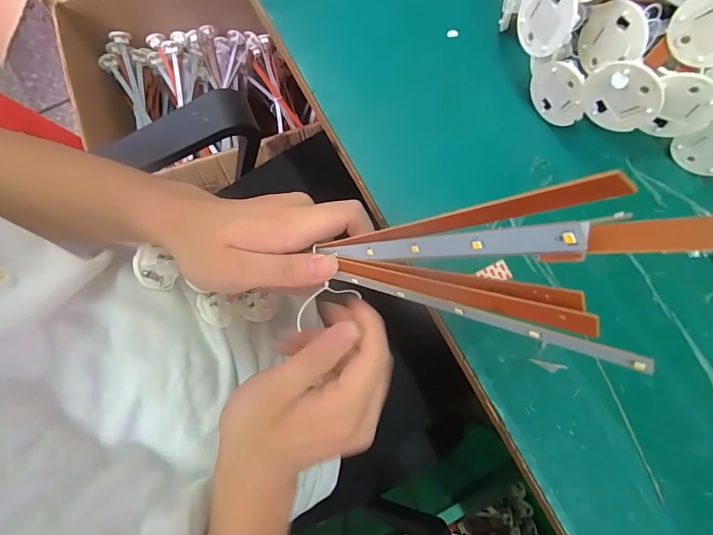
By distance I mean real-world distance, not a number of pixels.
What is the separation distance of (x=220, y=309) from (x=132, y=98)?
77.3 cm

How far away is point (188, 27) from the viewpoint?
2.709 feet

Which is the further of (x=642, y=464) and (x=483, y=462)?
(x=483, y=462)

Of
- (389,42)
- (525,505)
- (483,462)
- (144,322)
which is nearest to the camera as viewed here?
(144,322)

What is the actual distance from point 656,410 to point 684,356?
0.037 m

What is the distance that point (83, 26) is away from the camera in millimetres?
778

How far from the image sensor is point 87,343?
23.9cm

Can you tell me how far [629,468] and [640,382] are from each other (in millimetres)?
48

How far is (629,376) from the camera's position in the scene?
0.229m

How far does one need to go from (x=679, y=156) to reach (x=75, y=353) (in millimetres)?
389

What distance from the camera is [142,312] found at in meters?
0.280

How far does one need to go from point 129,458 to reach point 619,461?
0.277m

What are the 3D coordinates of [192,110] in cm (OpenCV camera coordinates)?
(-18.2, -17.5, 43.6)

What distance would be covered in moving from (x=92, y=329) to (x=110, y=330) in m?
0.011

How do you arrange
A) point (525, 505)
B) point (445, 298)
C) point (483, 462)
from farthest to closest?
point (525, 505)
point (483, 462)
point (445, 298)

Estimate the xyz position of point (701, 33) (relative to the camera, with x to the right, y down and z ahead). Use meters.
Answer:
(0.179, -0.122, 0.204)

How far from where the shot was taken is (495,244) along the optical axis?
136 millimetres

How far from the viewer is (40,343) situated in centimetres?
20.3

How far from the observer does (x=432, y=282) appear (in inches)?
6.91

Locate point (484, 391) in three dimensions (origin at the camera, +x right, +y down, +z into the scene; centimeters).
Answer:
(7.4, 7.2, 22.8)

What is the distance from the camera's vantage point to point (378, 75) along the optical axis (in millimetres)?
543

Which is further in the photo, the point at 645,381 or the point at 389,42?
the point at 389,42
